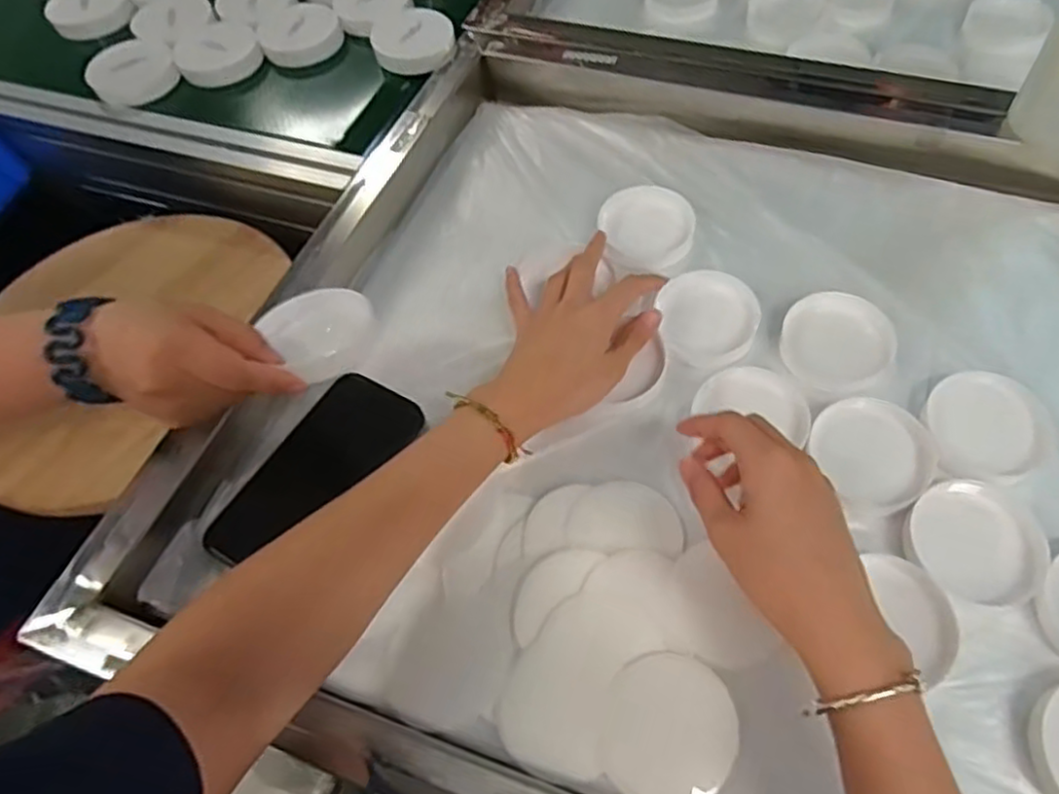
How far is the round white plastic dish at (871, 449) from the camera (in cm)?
44.0
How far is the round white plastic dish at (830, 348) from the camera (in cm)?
48.3
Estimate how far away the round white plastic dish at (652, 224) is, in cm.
54.3
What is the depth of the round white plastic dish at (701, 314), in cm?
50.0
